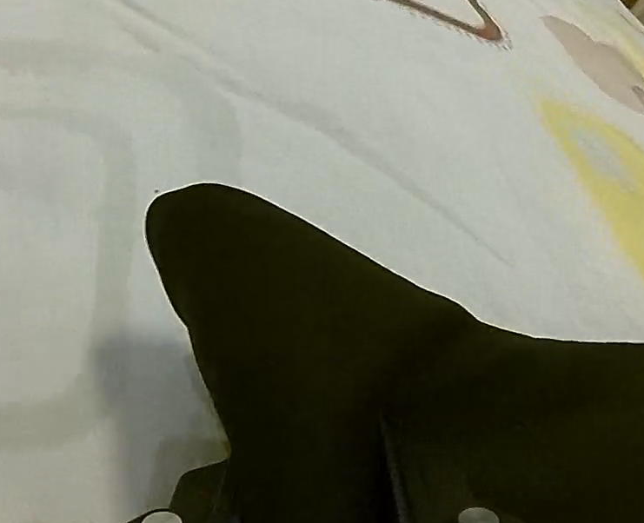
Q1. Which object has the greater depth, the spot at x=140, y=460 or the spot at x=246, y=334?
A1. I'd go with the spot at x=140, y=460.

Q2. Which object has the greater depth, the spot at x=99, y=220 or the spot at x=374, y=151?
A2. I'd go with the spot at x=374, y=151.

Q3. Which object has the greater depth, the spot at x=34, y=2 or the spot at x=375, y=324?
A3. I'd go with the spot at x=34, y=2.

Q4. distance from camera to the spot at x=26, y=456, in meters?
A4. About 0.12 m.

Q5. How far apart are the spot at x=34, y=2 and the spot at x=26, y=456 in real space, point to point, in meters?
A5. My estimate is 0.23 m.

